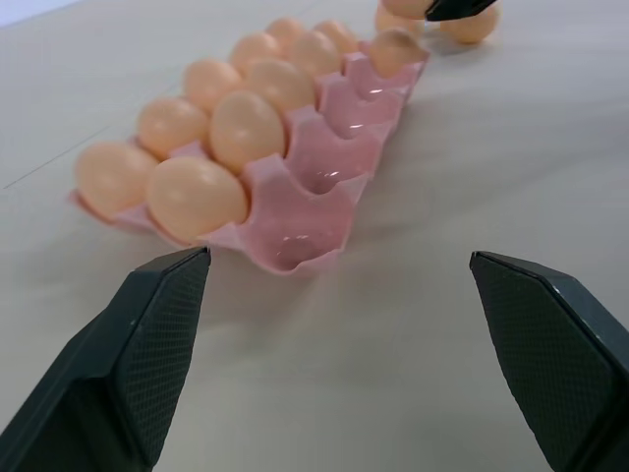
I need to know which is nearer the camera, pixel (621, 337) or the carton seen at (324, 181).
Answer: pixel (621, 337)
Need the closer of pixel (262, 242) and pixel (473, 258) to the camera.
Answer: pixel (473, 258)
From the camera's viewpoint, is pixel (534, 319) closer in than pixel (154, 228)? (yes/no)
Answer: yes
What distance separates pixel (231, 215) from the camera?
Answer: about 13.8 cm
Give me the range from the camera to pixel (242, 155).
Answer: about 15.6 cm
